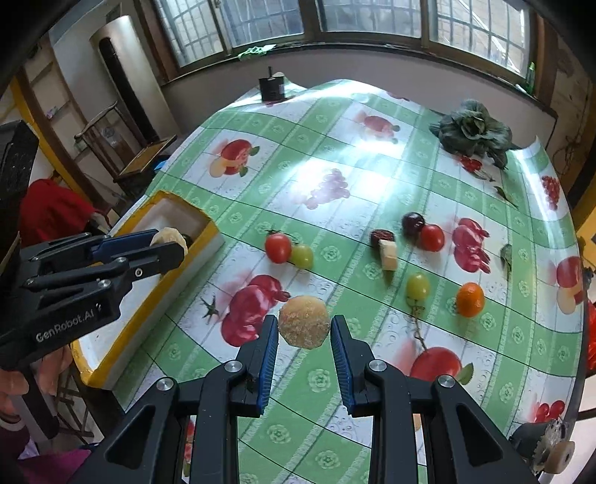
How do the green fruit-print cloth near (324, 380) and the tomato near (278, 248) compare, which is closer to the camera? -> the green fruit-print cloth
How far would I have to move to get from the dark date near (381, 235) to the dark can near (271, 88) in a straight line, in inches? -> 16.8 in
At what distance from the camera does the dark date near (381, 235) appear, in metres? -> 0.242 m
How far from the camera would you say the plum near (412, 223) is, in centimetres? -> 24.3 cm
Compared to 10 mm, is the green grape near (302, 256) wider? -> yes
